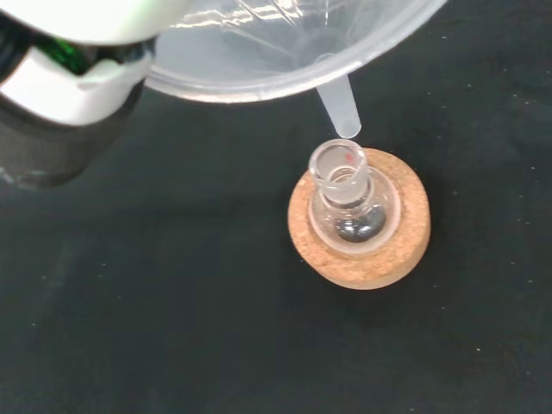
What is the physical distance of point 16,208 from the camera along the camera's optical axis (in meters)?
0.401

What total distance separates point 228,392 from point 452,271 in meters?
0.148

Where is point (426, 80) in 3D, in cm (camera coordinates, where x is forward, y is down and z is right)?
(34.0, -8.2, 9.5)

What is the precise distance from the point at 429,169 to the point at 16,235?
0.297 metres

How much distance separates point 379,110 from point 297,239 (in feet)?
0.351

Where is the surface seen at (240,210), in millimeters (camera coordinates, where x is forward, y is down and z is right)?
(349, 1, -25)

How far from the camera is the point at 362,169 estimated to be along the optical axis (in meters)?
0.241

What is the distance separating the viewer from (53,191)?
0.396 m

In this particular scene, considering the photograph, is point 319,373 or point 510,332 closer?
point 510,332

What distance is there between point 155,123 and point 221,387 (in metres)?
0.193

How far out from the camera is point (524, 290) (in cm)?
28.6

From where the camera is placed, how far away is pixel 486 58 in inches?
13.14

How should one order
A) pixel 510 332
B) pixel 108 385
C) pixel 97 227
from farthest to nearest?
pixel 97 227
pixel 108 385
pixel 510 332

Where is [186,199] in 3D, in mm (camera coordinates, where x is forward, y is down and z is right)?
(363, -6, -63)

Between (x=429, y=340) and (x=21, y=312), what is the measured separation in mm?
274

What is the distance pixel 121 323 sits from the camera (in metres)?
0.347

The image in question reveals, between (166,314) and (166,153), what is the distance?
0.376 feet

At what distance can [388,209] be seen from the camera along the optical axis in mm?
288

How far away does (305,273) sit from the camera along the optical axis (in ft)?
1.059

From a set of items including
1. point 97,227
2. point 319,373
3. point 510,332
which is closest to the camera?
point 510,332

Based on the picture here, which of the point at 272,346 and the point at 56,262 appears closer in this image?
the point at 272,346

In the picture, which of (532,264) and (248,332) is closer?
(532,264)

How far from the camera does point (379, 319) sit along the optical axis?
0.992ft
